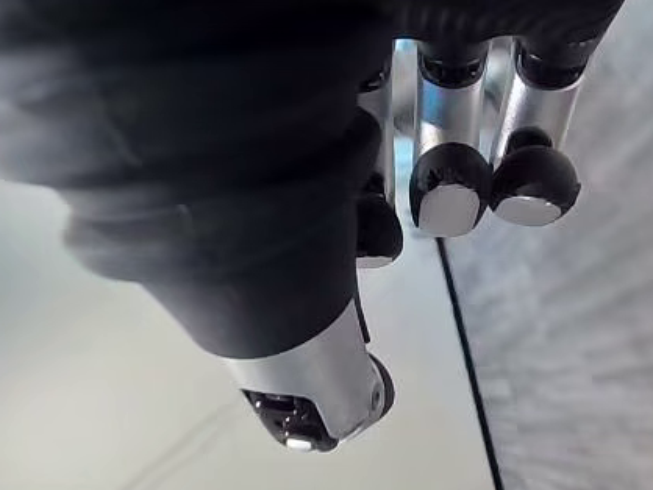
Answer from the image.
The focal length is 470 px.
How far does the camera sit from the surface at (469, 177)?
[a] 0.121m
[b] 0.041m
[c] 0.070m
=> a
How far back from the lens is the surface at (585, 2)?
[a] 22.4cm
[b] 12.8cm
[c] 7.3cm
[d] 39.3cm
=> c
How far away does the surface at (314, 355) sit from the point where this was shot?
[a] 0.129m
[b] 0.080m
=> b
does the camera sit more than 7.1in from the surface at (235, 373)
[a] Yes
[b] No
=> b
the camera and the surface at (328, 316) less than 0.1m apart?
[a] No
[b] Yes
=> b
